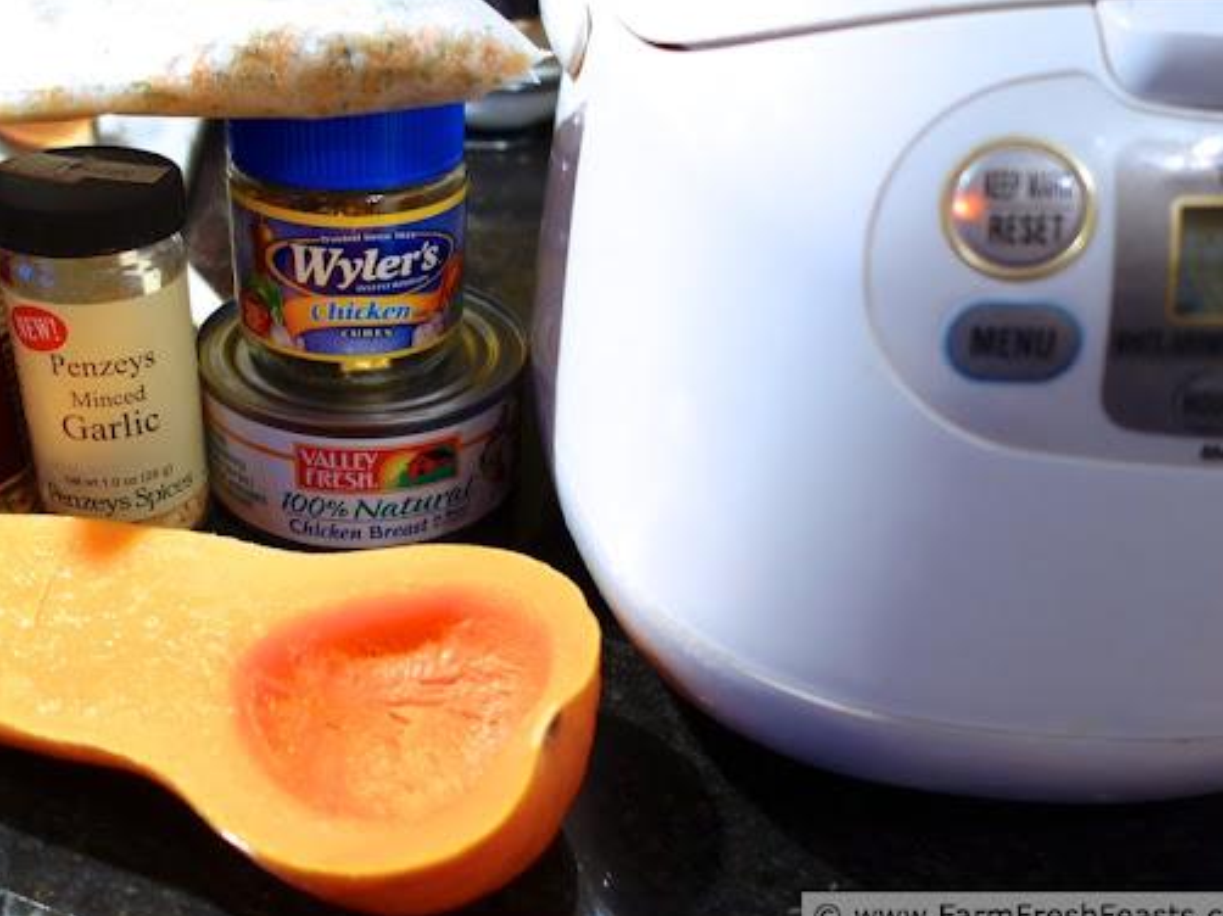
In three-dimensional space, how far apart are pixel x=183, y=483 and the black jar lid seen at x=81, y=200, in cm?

8.4 centimetres

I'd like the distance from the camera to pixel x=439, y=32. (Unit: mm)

438 millimetres

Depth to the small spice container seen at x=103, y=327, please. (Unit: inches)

18.2 inches

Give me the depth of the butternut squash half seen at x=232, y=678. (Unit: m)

0.428 metres

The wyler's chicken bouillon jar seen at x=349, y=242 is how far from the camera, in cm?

46.2 centimetres

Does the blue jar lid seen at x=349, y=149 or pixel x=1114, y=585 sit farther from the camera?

the blue jar lid seen at x=349, y=149

